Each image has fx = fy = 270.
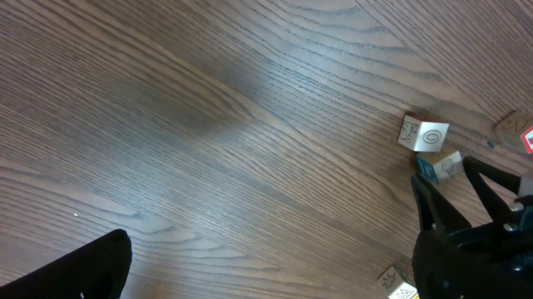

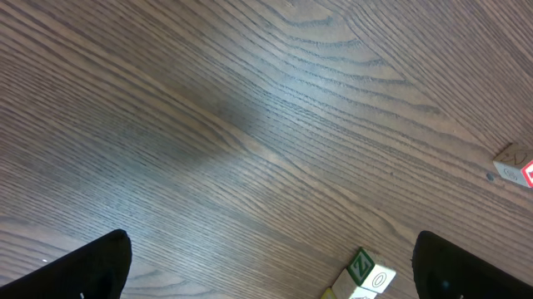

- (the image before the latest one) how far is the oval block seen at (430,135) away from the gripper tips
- About 238 mm from the oval block seen at (430,135).
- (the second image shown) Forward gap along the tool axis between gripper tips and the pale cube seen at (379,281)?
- That'd be 122 mm.
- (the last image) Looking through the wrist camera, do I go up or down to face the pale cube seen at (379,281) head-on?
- Move down in the image.
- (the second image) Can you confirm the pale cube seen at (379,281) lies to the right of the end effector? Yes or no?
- Yes
